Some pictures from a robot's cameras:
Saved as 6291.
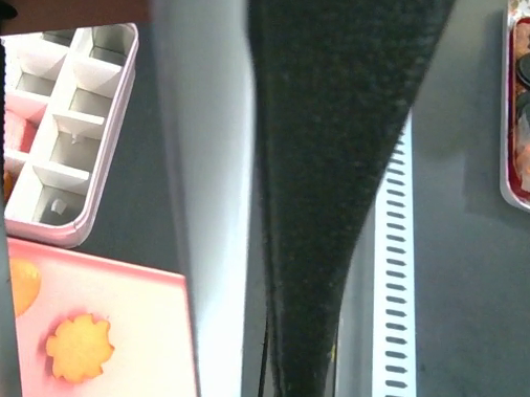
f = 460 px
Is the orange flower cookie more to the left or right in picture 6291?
left
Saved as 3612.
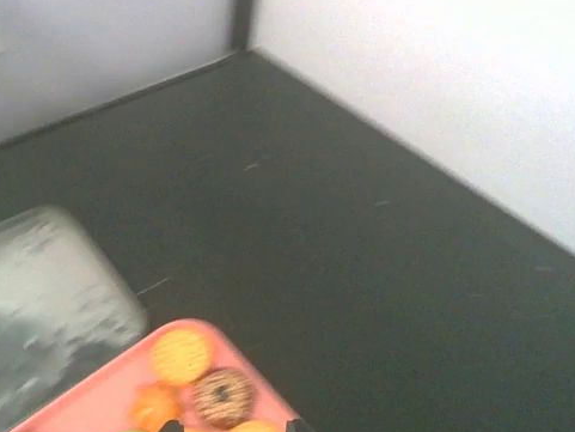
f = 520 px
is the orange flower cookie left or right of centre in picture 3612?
left
